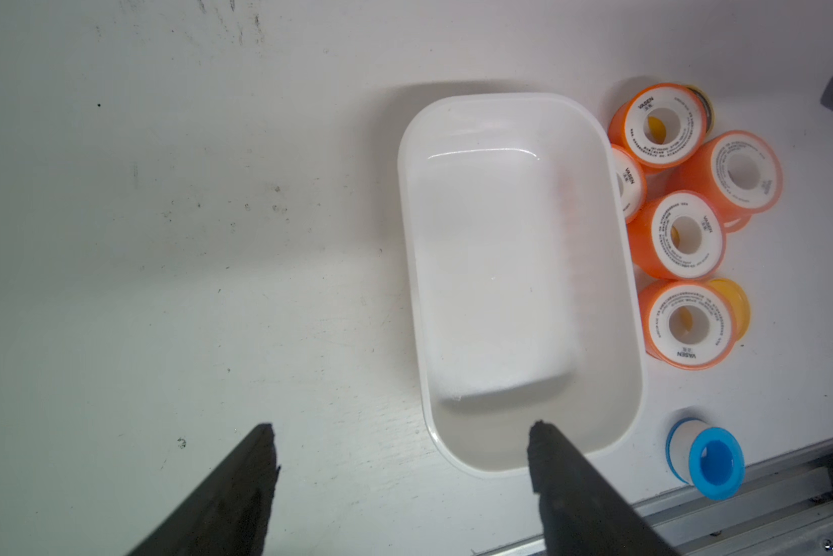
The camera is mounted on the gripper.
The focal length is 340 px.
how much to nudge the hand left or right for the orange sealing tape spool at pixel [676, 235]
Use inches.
9 in right
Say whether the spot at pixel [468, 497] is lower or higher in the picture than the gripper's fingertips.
lower
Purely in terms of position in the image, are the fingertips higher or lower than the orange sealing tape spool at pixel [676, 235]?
lower
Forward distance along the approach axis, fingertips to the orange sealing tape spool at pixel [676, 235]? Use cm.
about 21 cm
